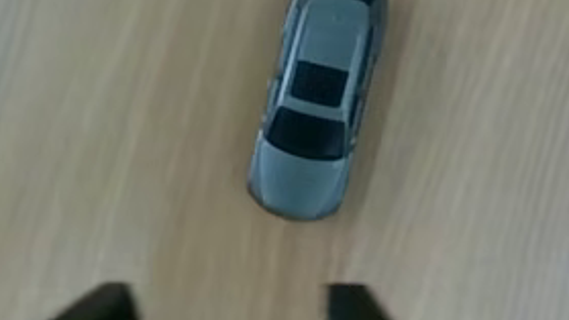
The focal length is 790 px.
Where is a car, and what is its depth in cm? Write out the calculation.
Pixel: (319, 94)
Opposite edges: (271, 84), (364, 107)
Span in the image = √((364 − 271)² + (107 − 84)²) = 96 px
Actual span ≈ 2.5 cm
Depth = focal length × actual span ÷ span in the image = 790 × 2.5 ÷ 96 = 20.6 cm
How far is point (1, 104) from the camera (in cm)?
22.0
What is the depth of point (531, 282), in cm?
23.0
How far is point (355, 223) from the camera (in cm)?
22.7
